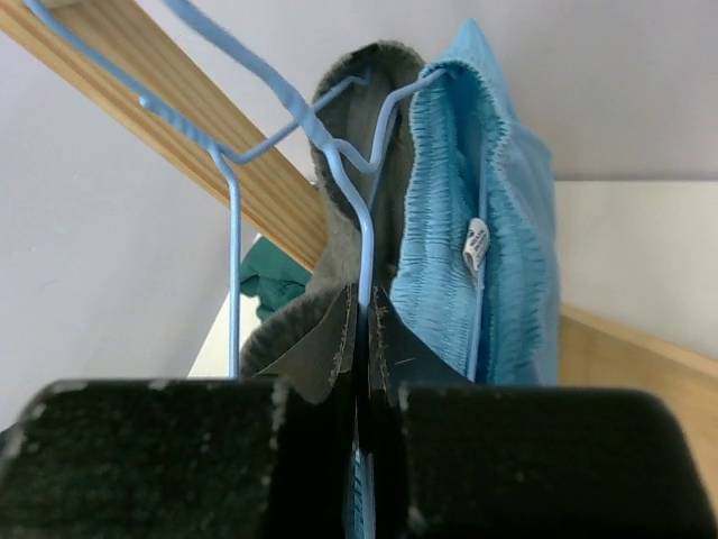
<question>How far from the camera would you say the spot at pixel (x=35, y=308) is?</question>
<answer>The spot at pixel (x=35, y=308) sits about 65 centimetres away.</answer>
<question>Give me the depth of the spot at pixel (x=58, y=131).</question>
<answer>66 centimetres, roughly.</answer>
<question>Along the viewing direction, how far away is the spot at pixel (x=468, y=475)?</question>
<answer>Depth: 4 centimetres.</answer>
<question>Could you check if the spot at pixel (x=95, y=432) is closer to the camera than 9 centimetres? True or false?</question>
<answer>True</answer>
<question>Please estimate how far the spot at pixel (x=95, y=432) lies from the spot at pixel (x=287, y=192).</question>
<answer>Just about 23 centimetres.</answer>
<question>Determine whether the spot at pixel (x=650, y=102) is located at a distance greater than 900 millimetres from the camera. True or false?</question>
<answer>False</answer>
